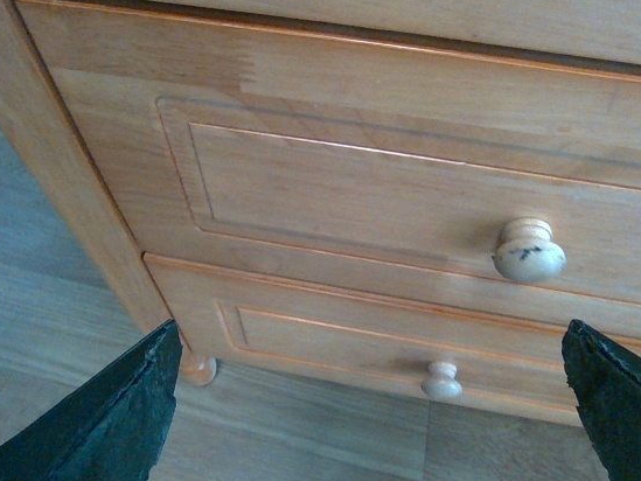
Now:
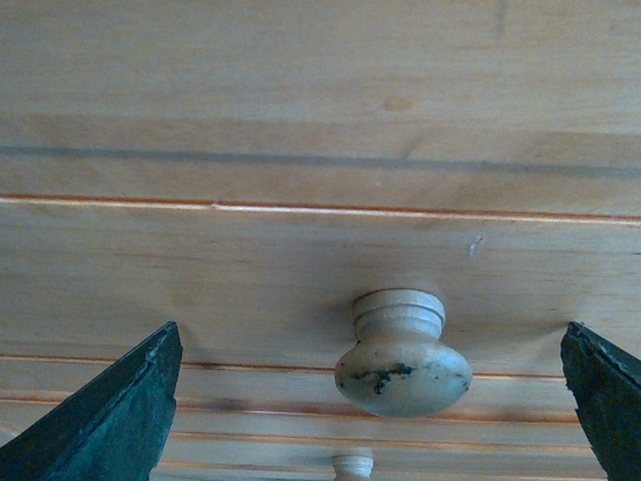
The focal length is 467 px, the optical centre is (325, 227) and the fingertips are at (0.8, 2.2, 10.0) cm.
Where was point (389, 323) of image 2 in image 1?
[525, 232]
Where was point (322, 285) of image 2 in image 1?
[495, 212]
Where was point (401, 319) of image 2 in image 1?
[531, 231]
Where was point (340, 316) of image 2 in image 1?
[493, 233]
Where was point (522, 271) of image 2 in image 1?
[596, 214]
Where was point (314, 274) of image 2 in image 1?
[494, 205]
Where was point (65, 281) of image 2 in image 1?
[362, 195]
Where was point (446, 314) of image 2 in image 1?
[551, 237]
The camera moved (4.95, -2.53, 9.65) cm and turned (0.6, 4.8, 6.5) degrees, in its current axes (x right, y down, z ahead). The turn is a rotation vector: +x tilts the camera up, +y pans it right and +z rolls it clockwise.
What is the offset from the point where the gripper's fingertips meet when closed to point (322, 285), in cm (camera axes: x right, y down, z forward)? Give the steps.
Match in image 1: (495, 212)
Lens distortion: small
Without the rotation = (495, 212) rotated by (-0.6, -4.8, -6.5) degrees = (450, 201)
Shift in x = 450 − 322 = 128 px
Pixels from centre = 450 − 325 = 125 px
Depth = (focal length × move right − pixels from centre × move ahead) ÷ shift = (467 × 4.95 − 125 × 9.65) ÷ 128 = (2311.65 − 1206.25) ÷ 128 = 1105.4 ÷ 128 = 8.6 cm
Right of the camera = (x − centre x) × depth ÷ focal length = (322 − 325) × 8.6 ÷ 467 = -0.1 cm
Down from the camera = (y − centre y) × depth ÷ focal length = (285 − 227) × 8.6 ÷ 467 = 1.1 cm
From the fingertips = (right, down, depth) − fingertips = (-0.1, 1.1, 8.6) − (0.8, 2.2, 10.0) = (-0.9, -1.1, -1.4) cm
Between the fingers? maybe
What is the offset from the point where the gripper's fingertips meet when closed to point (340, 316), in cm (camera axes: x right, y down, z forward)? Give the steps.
Match in image 1: (493, 233)
Lens distortion: small
Without the rotation = (493, 233) rotated by (-0.6, -4.8, -6.5) degrees = (450, 221)
Shift in x = 450 − 340 = 110 px
Pixels from centre = 450 − 325 = 125 px
Depth = (focal length × move right − pixels from centre × move ahead) ÷ shift = (467 × 4.95 − 125 × 9.65) ÷ 110 = (2311.65 − 1206.25) ÷ 110 = 1105.4 ÷ 110 = 10.0 cm
Right of the camera = (x − centre x) × depth ÷ focal length = (340 − 325) × 10.0 ÷ 467 = 0.3 cm
Down from the camera = (y − centre y) × depth ÷ focal length = (316 − 227) × 10.0 ÷ 467 = 1.9 cm
From the fingertips = (right, down, depth) − fingertips = (0.3, 1.9, 10.0) − (0.8, 2.2, 10.0) = (-0.5, -0.3, 0.0) cm
Between the fingers? yes
